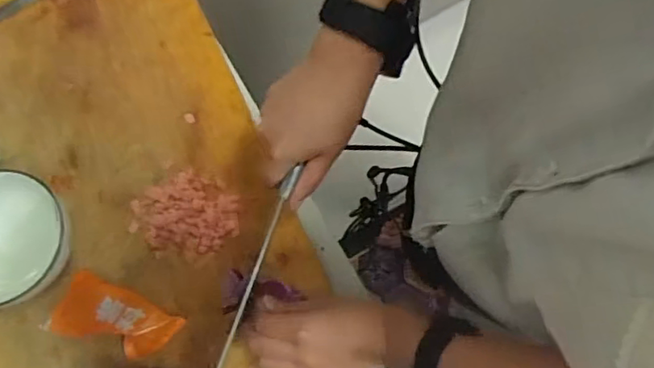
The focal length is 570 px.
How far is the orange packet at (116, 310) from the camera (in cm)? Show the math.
Opposite edges: (62, 296), (168, 342)
Real size ≈ 10.2 cm
Apparent size = sqrt((168 - 62)^2 + (342 - 296)^2) = 116 px
Depth = focal length * real size / apparent size = 570 * 10.2 / 116 = 50.1 cm
